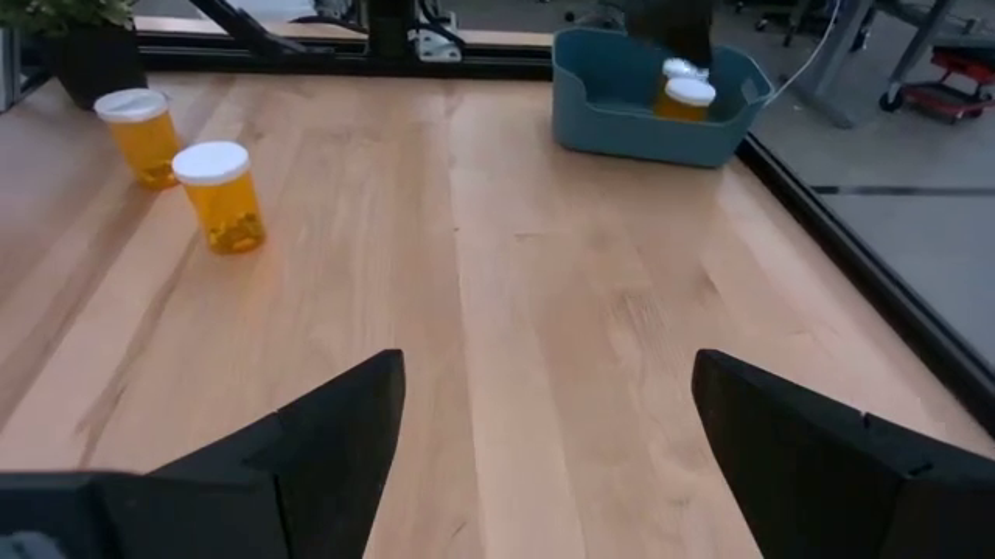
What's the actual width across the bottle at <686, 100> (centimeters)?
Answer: I'd put it at 4.7 centimeters.
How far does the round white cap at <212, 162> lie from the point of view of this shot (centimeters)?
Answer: That's 32.0 centimeters.
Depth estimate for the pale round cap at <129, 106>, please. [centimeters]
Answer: Roughly 36.6 centimeters.
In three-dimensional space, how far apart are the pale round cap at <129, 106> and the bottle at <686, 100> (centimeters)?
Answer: Around 45.5 centimeters.
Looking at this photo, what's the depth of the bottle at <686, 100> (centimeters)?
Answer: 46.0 centimeters.
